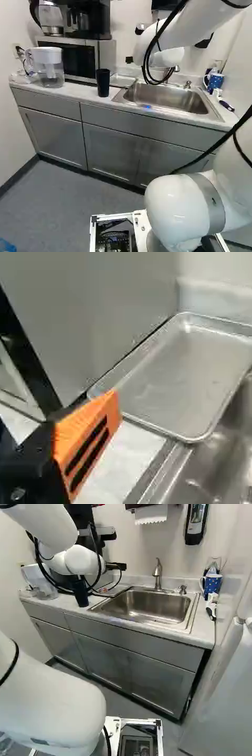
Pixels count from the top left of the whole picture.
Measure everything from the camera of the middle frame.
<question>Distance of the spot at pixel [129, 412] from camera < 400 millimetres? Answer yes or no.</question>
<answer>no</answer>
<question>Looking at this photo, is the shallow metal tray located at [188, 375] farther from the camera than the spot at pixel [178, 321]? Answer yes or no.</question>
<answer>no</answer>
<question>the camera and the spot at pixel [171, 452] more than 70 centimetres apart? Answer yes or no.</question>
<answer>no</answer>
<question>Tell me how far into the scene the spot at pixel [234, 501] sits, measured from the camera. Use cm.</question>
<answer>About 52.8 centimetres from the camera.</answer>
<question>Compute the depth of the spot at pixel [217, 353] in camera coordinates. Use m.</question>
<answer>Roughly 0.553 metres.</answer>
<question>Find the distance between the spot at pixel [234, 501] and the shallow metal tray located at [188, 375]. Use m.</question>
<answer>roughly 0.264 metres</answer>
